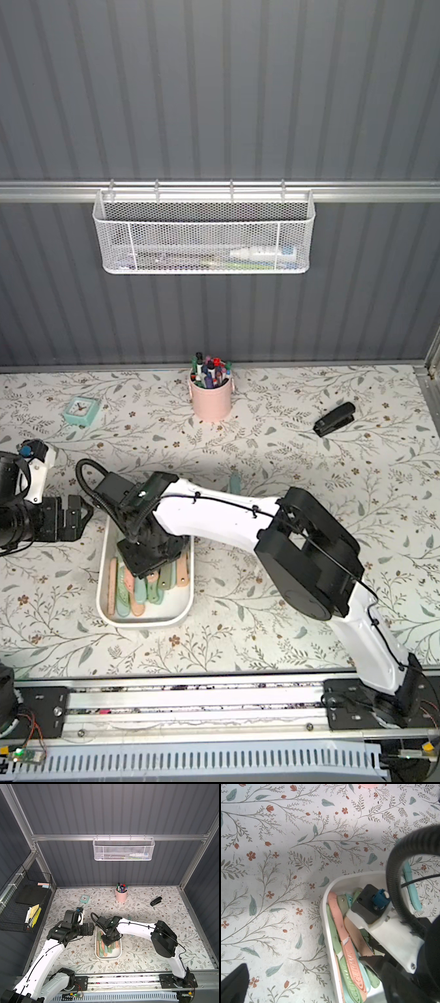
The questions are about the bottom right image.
Tell me the along-axis distance from the gripper's tips to the teal knife near [411, 889]. (in centimeters)
Answer: 22.5 centimeters.
The teal knife near [411, 889] is on the left or the right of the end effector?
Answer: Right.
Does the pink sheathed knife near [340, 923] lie closer than 10 centimeters to the tips of the claw? Reply YES or NO.
Answer: NO.
